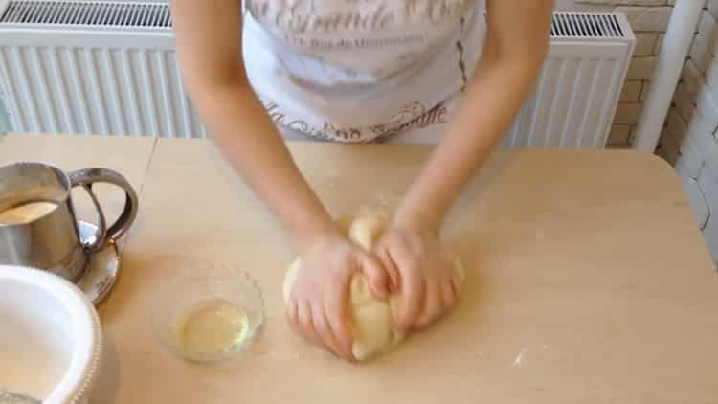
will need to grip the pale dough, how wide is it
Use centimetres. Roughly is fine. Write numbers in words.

Twenty-two centimetres

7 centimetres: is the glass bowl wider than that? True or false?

True

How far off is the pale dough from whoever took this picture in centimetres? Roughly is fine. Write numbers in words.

One hundred thirty-eight centimetres

